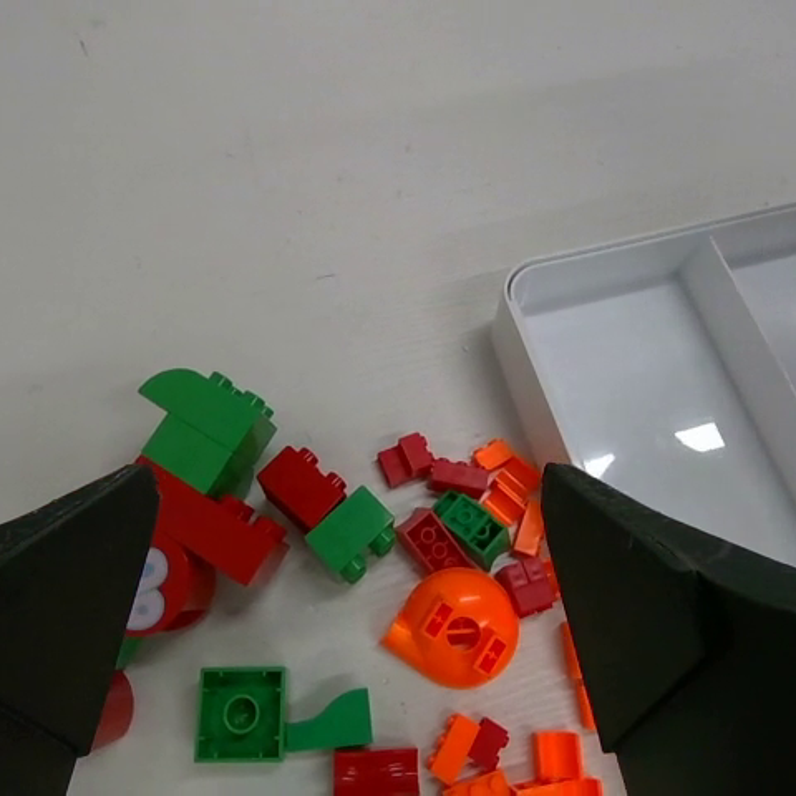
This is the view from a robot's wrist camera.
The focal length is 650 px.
How far away from the viewer does the green brick at (359,523) sit?
(A) 364 millimetres
(B) 252 millimetres
(C) 524 millimetres
(D) 755 millimetres
B
Across, is the green lego at (241,700) bigger than 70 millimetres?
(A) No
(B) Yes
A
